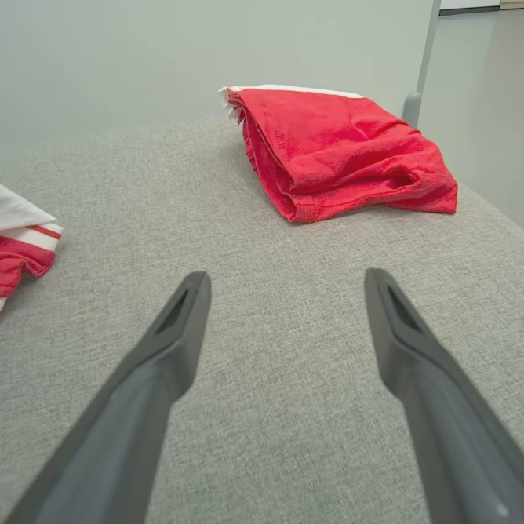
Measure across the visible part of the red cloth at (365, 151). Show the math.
Real size ≈ 14.5 cm
Opposite edges: (248, 155), (438, 150)
Apparent size = sqrt((438 - 248)^2 + (155 - 150)^2) = 190 px
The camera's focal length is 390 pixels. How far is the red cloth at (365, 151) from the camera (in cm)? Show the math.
Distance from the camera = focal length * real size / apparent size = 390 * 14.5 / 190 = 29.8 cm
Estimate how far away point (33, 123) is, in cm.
65.1
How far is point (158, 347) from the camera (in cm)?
8.0
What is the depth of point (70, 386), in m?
0.178
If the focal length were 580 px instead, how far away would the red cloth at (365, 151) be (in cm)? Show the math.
Distance from the camera = focal length * real size / apparent size = 580 * 14.5 / 190 = 44.3 cm
